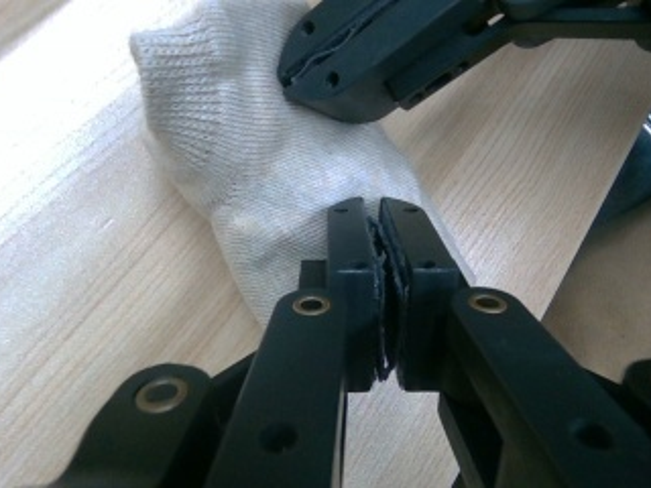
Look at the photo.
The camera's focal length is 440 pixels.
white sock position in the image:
(255, 173)
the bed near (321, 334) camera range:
Bed not visible
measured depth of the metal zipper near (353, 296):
Not in view
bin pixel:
No bin visible
